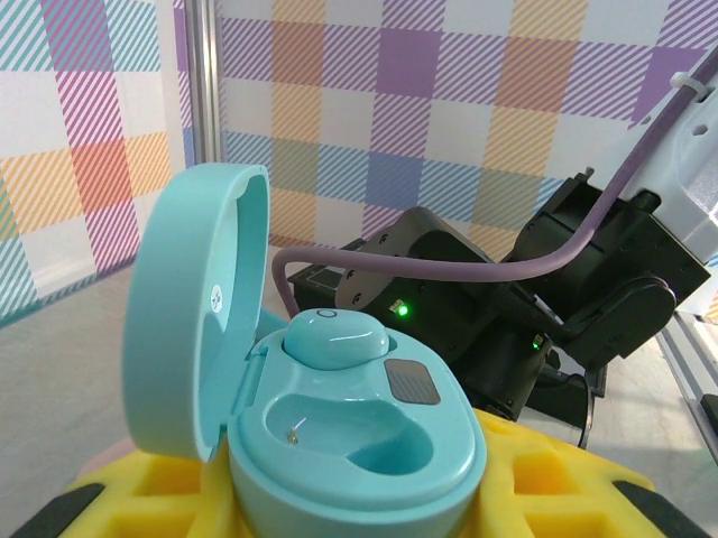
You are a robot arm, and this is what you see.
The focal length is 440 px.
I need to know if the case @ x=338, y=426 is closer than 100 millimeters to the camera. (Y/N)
Y

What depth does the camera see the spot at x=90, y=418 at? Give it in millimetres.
I'd estimate 372 millimeters.

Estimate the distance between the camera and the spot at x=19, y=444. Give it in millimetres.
The spot at x=19, y=444 sits about 343 millimeters away.

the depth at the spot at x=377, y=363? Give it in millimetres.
The camera is 82 millimeters from the spot at x=377, y=363.

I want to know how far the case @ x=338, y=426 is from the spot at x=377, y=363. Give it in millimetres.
roughly 18 millimeters

